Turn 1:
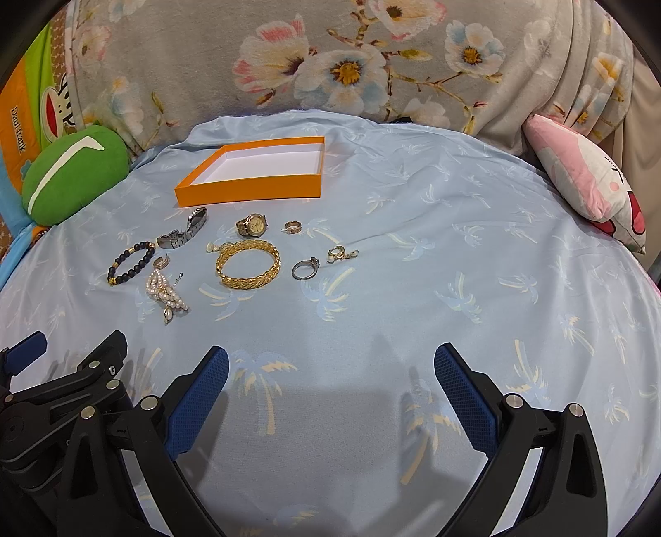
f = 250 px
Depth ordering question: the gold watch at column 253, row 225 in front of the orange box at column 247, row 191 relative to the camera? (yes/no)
yes
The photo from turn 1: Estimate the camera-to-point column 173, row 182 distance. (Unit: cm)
approximately 38.8 centimeters
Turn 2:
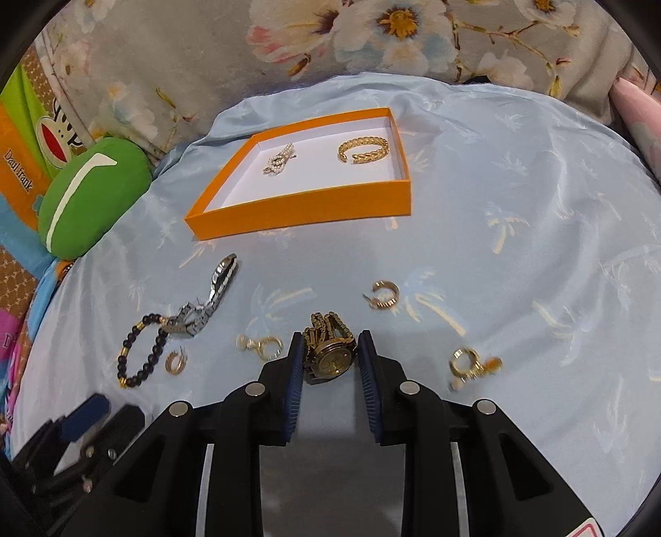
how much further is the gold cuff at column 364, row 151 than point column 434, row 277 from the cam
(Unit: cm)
approximately 12.1 centimeters
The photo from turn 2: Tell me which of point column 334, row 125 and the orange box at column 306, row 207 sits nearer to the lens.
the orange box at column 306, row 207
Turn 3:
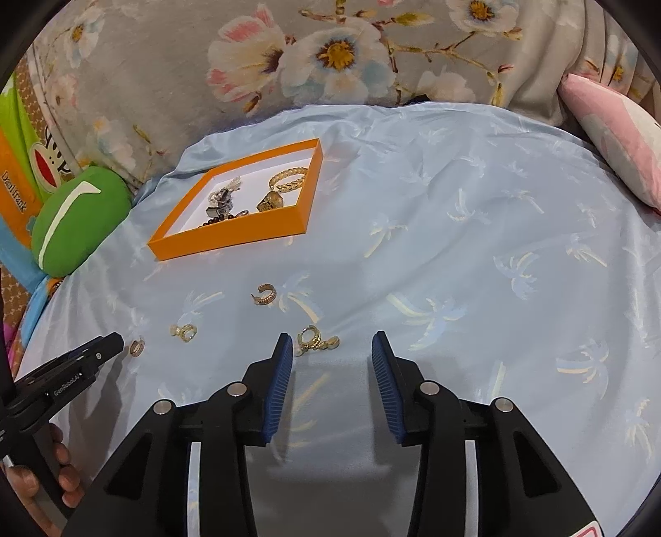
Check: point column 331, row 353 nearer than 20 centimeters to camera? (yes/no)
yes
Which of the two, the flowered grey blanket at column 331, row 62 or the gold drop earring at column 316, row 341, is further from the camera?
the flowered grey blanket
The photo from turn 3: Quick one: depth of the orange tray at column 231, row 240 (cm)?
approximately 25.0 centimeters
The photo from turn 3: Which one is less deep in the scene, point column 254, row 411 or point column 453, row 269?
point column 254, row 411
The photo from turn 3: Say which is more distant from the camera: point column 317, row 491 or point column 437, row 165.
point column 437, row 165
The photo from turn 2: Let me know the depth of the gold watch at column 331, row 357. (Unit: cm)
approximately 11.3 centimeters
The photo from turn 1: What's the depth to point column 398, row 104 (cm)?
approximately 51.6 centimeters
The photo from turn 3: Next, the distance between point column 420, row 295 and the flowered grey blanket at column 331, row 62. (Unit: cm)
approximately 45.6 centimeters
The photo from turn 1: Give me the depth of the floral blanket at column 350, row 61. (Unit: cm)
approximately 41.3 centimeters
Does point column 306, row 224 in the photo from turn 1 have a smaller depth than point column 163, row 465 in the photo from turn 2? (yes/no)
no
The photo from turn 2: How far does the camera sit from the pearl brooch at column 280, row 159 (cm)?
approximately 30.4 centimeters
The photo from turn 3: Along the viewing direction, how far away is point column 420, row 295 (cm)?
approximately 16.2 centimeters
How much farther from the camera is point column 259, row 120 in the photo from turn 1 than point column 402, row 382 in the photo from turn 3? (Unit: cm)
40.0 centimeters
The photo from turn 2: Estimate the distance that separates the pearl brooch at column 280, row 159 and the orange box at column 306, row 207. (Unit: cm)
approximately 15.5 centimeters
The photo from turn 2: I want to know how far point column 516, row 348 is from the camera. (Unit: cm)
approximately 10.5 centimeters
